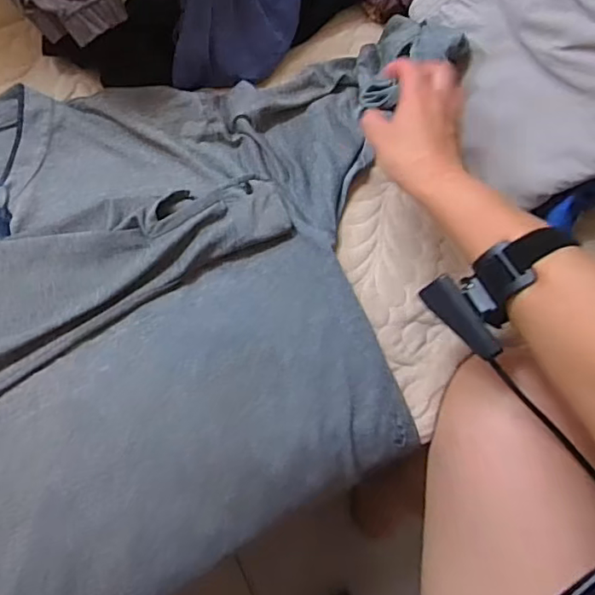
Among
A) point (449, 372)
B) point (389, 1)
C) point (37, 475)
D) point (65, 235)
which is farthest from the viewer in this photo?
point (389, 1)

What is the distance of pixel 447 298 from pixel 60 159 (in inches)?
15.23

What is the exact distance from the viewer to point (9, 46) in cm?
56.6

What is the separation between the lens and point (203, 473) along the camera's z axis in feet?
1.510

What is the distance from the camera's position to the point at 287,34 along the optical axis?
22.37 inches

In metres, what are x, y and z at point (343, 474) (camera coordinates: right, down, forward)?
(0.034, 0.150, 0.506)

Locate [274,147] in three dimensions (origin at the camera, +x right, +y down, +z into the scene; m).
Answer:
(-0.029, -0.159, 0.550)

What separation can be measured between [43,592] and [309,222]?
380 millimetres

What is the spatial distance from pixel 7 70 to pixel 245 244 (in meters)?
0.348

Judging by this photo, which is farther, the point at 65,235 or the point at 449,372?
the point at 449,372

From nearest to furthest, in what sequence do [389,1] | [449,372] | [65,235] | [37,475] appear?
1. [37,475]
2. [65,235]
3. [449,372]
4. [389,1]

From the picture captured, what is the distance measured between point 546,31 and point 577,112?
3.30 inches

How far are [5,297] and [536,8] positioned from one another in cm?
56.0

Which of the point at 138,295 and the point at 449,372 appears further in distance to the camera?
the point at 449,372

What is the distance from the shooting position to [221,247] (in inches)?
19.56

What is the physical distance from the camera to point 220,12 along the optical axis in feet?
1.716

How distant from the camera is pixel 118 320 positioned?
1.553ft

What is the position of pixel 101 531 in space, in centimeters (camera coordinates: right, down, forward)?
(-15.9, 18.1, 43.2)

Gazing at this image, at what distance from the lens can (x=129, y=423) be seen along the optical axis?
45.2 centimetres

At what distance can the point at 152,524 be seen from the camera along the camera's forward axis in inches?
17.57

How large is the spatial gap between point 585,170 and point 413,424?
26.7cm

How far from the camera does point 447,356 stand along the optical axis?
53.2 cm
